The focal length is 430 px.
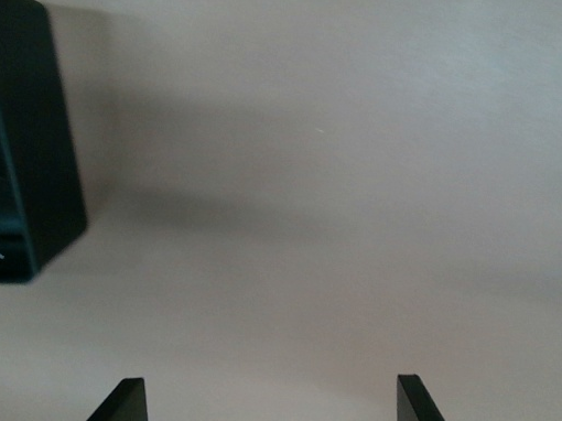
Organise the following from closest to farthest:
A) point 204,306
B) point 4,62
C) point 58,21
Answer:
point 4,62 < point 58,21 < point 204,306

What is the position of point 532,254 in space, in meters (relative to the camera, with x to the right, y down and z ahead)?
(0.250, 0.043, 0.408)

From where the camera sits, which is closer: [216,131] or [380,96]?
[380,96]

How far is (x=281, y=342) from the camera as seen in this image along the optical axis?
0.470 meters

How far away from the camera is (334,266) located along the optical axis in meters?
0.437

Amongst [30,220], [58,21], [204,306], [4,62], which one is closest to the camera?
[4,62]

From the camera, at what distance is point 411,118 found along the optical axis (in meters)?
0.388

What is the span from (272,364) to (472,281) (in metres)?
0.236

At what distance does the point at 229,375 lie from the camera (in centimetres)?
49.0

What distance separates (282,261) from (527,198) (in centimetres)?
24.6

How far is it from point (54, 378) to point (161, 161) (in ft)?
1.030

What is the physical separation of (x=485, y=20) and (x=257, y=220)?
0.273 meters

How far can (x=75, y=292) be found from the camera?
483mm

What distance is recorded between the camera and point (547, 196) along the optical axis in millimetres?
392

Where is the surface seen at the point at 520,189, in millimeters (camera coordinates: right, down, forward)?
(227, -20, 393)

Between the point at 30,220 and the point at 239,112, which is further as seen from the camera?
the point at 239,112

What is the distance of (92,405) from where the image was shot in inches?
20.67

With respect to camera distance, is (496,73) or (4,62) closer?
(4,62)

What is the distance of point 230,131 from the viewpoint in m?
0.412

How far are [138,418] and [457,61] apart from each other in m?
0.366

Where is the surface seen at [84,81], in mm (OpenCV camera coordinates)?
(-186, -122, 415)

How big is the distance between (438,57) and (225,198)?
236mm

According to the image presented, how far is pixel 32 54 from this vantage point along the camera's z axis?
370 mm
